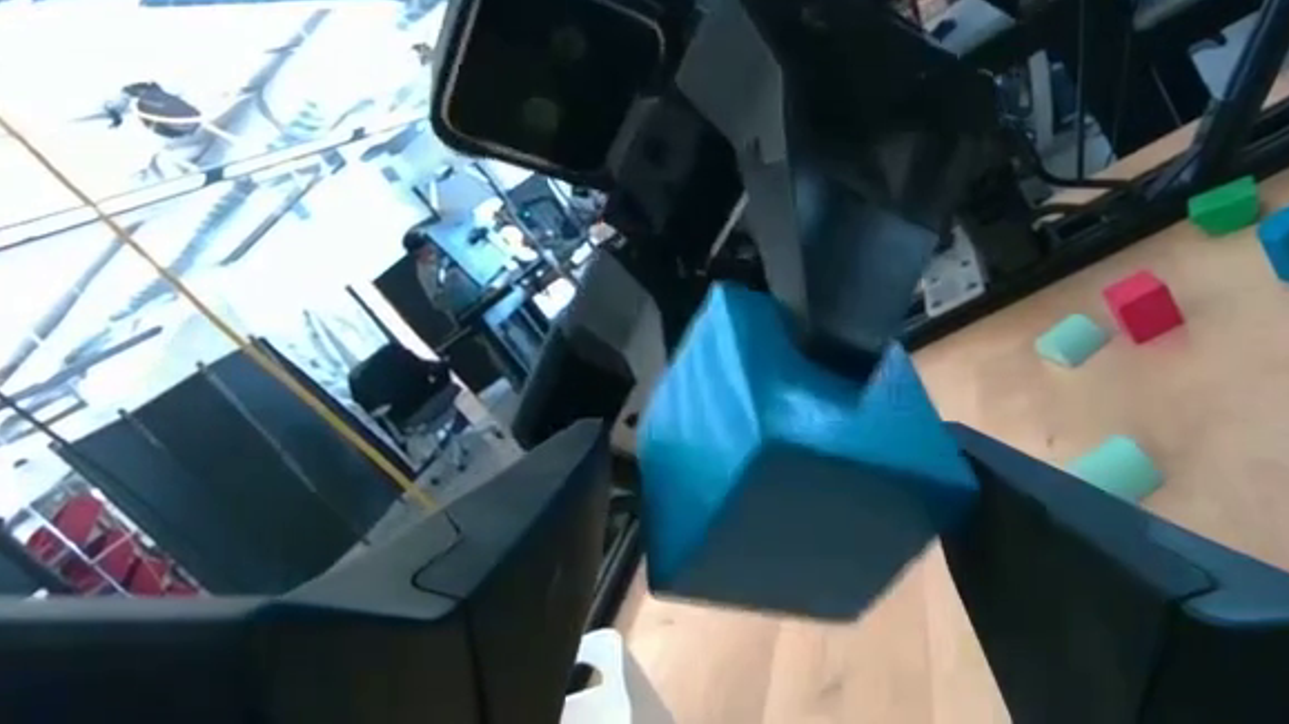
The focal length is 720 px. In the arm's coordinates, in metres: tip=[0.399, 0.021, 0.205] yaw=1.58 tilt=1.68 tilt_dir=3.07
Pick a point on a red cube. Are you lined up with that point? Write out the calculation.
Red cube: pixel (1140, 299)
Going straight down, the gripper lands at: (780, 456)
Offset right in the image ≈ 0.179 m
Offset up in the image ≈ 0.314 m
Image right, in the arm's axes = (cos(yaw), sin(yaw)) = (cos(1.58), sin(1.58)) = (-0.009, 1.000)
Image up, in the arm's axes = (-sin(yaw), cos(yaw)) = (-1.000, -0.009)
Move = offset right * image right + offset up * image up = 0.179 * (-0.009, 1.000) + 0.314 * (-1.000, -0.009) = (-0.316, 0.176) m
Target = tip + move = (0.399, 0.021) + (-0.316, 0.176) = (0.083, 0.197) m
Length of the move = sqrt((-0.316)^2 + 0.176^2) = 0.362 m
Lined up (within 0.02 m)? 0.362 >= 0.02, so no
